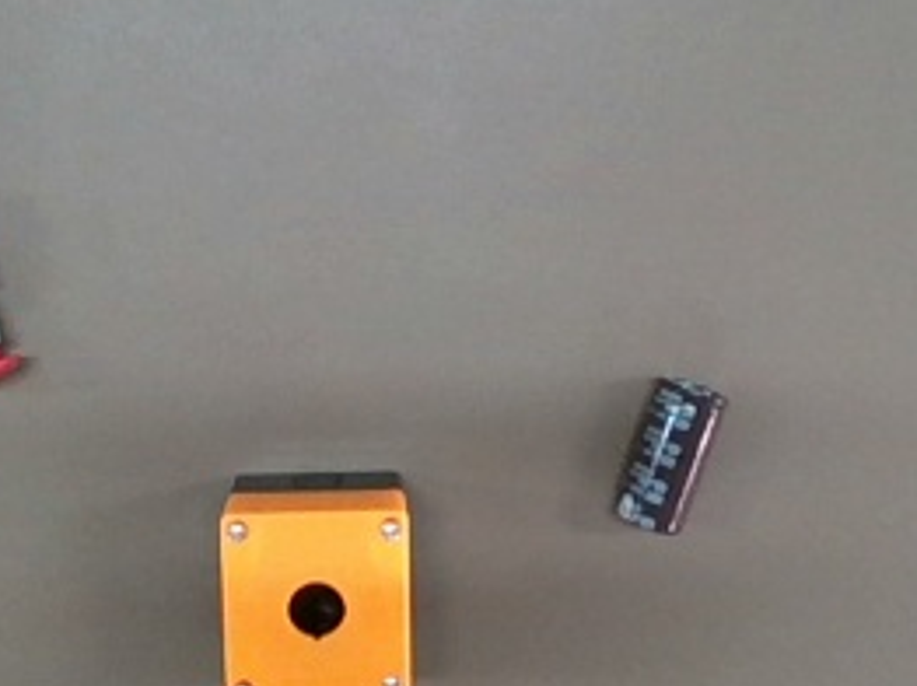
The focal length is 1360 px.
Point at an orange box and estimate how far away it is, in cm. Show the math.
Pixel: (313, 540)
Edge pixels: (225, 592), (407, 587)
Span in the image = √((407 − 225)² + (592 − 587)²) = 182 px
Real span ≈ 7.0 cm
Depth = focal length × real span ÷ span in the image = 1360 × 7.0 ÷ 182 = 52.3 cm
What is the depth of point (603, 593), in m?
0.596
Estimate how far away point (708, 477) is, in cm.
58.9
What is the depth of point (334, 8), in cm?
54.4
